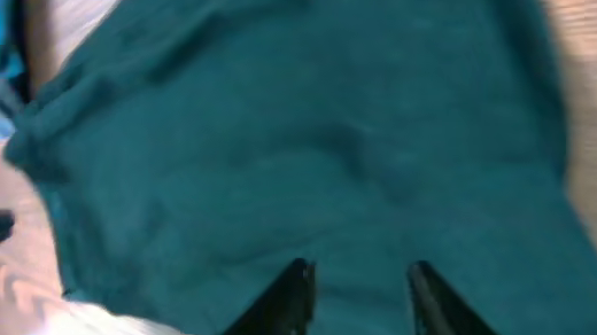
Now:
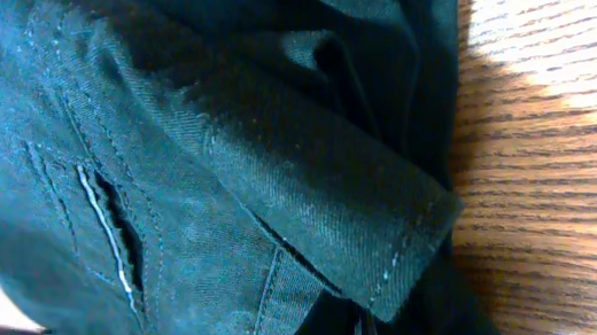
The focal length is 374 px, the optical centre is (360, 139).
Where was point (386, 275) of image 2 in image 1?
moved
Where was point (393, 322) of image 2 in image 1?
on the gripper
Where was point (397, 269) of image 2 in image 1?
moved
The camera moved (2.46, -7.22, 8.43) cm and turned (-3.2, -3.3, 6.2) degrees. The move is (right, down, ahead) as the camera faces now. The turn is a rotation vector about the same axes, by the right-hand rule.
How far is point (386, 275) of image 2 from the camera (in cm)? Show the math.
In image 1: it moved, so can't triangulate
Estimated depth ≈ 6.5 cm
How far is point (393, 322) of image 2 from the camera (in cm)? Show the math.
In image 1: it moves with the camera, so can't triangulate
Estimated depth ≈ 6.1 cm
